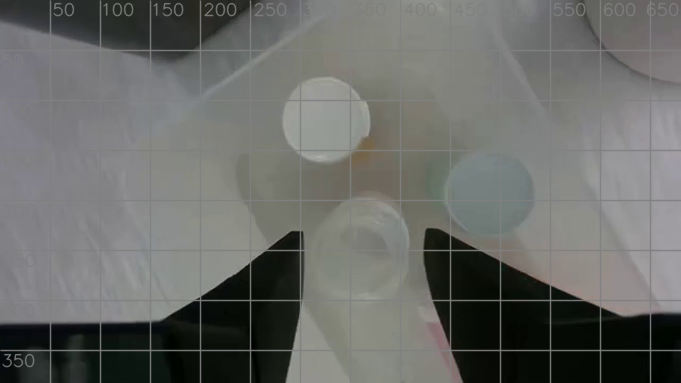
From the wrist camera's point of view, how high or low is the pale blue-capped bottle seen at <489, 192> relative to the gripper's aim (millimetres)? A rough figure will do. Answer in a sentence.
In the gripper frame, the vertical correction needed to align with the pale blue-capped bottle seen at <489, 192> is 18 millimetres up.
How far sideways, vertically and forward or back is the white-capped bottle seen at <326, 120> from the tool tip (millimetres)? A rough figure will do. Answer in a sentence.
Measured from the fingertips in the gripper frame, the white-capped bottle seen at <326, 120> lies 15 millimetres left, 37 millimetres up and 16 millimetres forward.
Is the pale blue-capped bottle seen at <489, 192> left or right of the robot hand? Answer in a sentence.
The side of the gripper that the pale blue-capped bottle seen at <489, 192> is on is the right.
